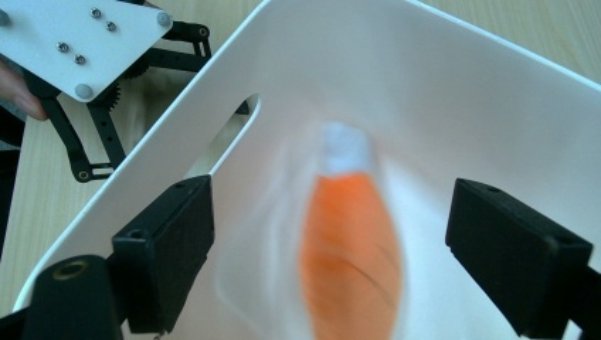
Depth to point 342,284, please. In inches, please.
From where the picture was taken, point 342,284 is about 9.0 inches away.
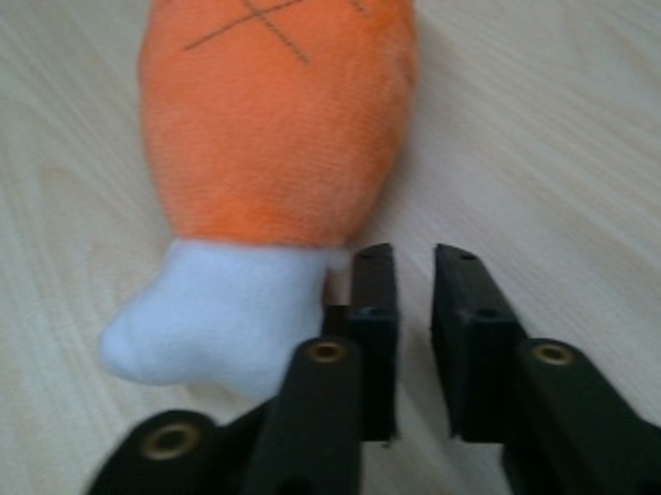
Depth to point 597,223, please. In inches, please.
From where the picture was taken, point 597,223 is about 5.0 inches away.
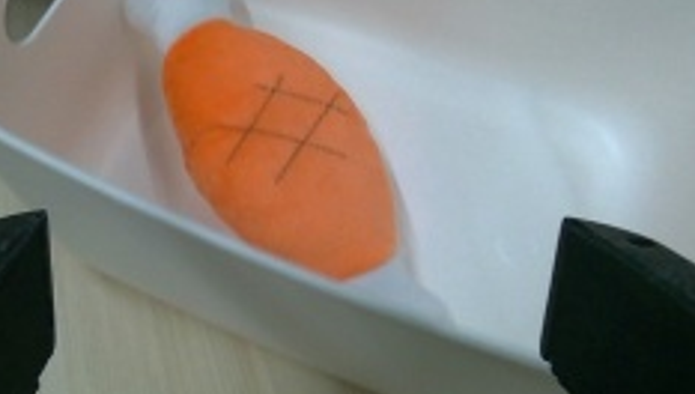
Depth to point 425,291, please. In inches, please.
From where the picture was taken, point 425,291 is about 11.2 inches away.
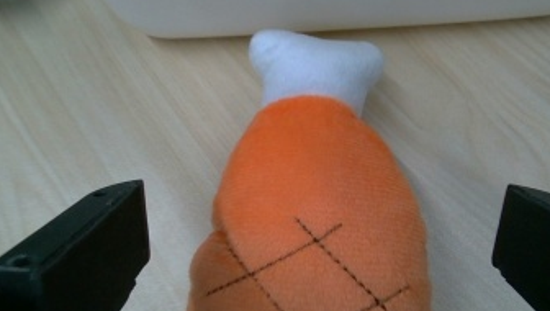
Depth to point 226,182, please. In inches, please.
From where the picture was taken, point 226,182 is about 4.5 inches away.
